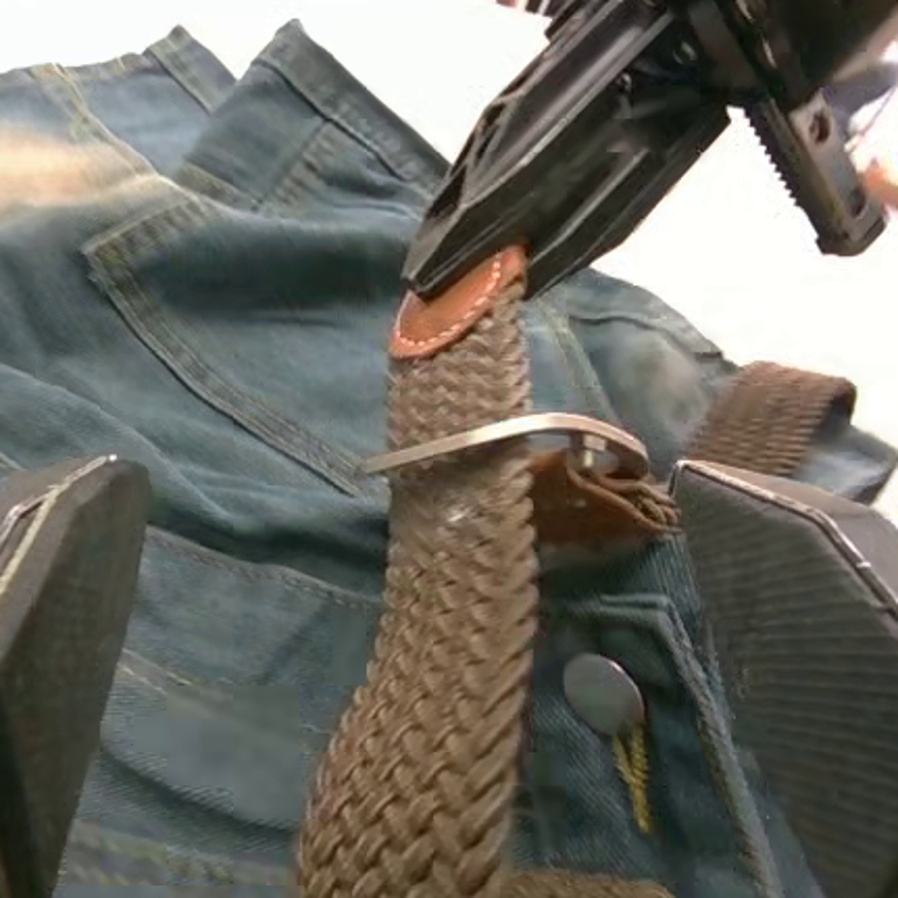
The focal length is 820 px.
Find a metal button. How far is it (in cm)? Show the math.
Location: (605, 696)
Endpoints: (571, 662), (633, 723)
Apparent size = √((633 − 571)² + (723 − 662)²) = 87 px
True size ≈ 1.7 cm
Depth = focal length × true size ÷ apparent size = 820 × 1.7 ÷ 87 = 16.0 cm
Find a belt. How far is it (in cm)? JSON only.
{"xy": [405, 867], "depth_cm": 9.9}
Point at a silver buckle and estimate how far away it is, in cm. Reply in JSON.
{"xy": [601, 446], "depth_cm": 14.2}
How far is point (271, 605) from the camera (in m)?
0.20
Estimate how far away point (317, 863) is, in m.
0.11
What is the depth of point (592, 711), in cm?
16.4
